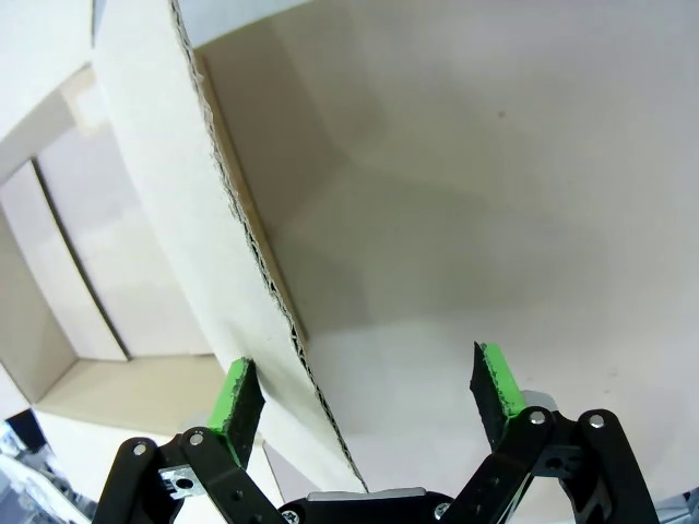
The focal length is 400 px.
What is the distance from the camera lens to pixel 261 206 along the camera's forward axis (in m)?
0.285

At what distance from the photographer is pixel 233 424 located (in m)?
0.117

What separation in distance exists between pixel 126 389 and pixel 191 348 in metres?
0.083

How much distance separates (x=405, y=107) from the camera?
0.759 feet

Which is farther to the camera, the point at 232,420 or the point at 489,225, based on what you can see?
the point at 489,225

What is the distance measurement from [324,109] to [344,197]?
6.1 centimetres

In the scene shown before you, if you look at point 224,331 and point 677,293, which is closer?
point 224,331

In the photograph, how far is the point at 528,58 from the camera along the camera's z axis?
19.9 cm

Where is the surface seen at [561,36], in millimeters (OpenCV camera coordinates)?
(127, -140, 187)

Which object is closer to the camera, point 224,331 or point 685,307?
point 224,331

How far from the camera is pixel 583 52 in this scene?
0.188 metres

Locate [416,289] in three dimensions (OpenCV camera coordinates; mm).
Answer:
(49, 14, 290)

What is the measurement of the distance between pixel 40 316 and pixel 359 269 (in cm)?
40.6

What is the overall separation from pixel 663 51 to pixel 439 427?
1.187 feet

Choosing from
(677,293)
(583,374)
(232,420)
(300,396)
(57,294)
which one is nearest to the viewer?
(232,420)

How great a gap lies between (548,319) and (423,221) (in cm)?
12.4

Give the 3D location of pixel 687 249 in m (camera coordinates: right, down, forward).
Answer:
(0.253, -0.016, 0.222)

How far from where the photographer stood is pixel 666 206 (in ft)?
0.705

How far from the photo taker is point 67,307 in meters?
0.386

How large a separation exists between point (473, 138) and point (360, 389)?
233mm

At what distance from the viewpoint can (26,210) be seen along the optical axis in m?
0.334

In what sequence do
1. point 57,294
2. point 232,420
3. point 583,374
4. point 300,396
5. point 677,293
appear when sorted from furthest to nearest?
1. point 57,294
2. point 583,374
3. point 677,293
4. point 300,396
5. point 232,420

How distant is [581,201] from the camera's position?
23.1 cm
